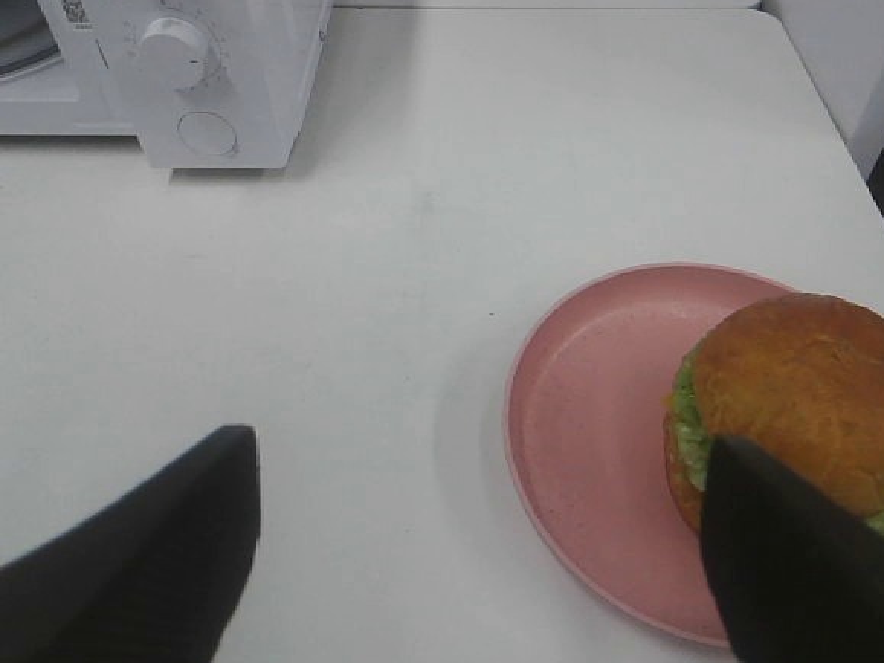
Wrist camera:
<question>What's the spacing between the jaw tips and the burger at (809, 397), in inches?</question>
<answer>8.6 inches</answer>
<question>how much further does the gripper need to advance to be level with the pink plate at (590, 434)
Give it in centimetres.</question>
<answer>23.6 centimetres</answer>
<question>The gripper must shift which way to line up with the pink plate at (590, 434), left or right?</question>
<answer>right</answer>
